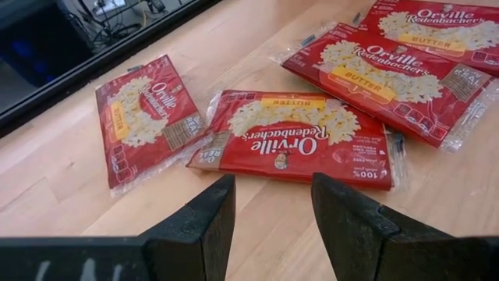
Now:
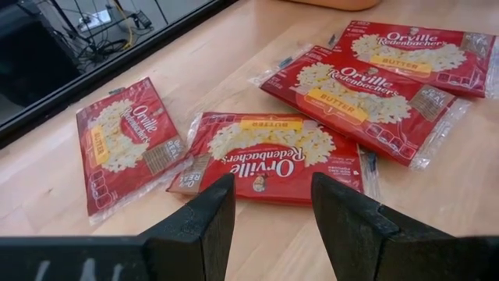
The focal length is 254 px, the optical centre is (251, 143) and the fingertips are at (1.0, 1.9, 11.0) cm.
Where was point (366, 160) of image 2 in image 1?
[393, 140]
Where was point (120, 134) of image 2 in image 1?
[139, 110]
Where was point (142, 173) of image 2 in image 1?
[161, 149]
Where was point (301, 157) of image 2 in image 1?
[324, 135]
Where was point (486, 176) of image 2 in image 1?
out of view
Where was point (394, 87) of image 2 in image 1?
[424, 66]
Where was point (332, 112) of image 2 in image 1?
[357, 90]
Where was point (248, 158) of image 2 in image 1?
[269, 136]
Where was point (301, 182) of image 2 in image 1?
[324, 160]
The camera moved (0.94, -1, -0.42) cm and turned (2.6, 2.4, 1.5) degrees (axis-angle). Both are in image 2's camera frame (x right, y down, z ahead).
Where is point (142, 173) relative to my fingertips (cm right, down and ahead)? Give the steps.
In image 1: (161, 149)
Lens distortion: small
With the camera's turn undone = (161, 149) rotated by (-2.6, -2.4, -1.5) degrees = (149, 163)
Disparity in y = 163 − 173 = -10 px
Pixels from centre = 163 − 143 = 20 px
Depth = (focal length × move down − pixels from centre × move ahead) / disparity = (254 × (-1) − 20 × (-0.42)) / (-10) = (-254 − (-8.4)) / (-10) = -245.6 / (-10) = 24.6 cm
Right of the camera ≈ -10.7 cm
Down from the camera ≈ 3.0 cm
Offset = (right, down, depth) − fingertips = (-10.7, 3.0, 24.6) − (1.0, 1.9, 11.0) = (-11.7, 1.1, 13.6) cm
If I closed now, would that point be between the fingertips? no
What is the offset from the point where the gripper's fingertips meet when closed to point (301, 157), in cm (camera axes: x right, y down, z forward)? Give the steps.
In image 1: (324, 135)
Lens distortion: small
With the camera's turn undone = (324, 135) rotated by (-2.6, -2.4, -1.5) degrees = (312, 145)
Disparity in y = 145 − 157 = -12 px
Pixels from centre = 145 − 143 = 2 px
Depth = (focal length × move down − pixels from centre × move ahead) / disparity = (254 × (-1) − 2 × (-0.42)) / (-12) = (-254 − (-0.84)) / (-12) = -253.16 / (-12) = 21.1 cm
Right of the camera = (x − centre x) × depth / focal length = (301 − 251) × 21.1 / 254 = 4.2 cm
Down from the camera = (y − centre y) × depth / focal length = (157 − 143) × 21.1 / 254 = 1.2 cm
Offset = (right, down, depth) − fingertips = (4.2, 1.2, 21.1) − (1.0, 1.9, 11.0) = (3.2, -0.7, 10.1) cm
If I closed now, would that point be between the fingertips? no
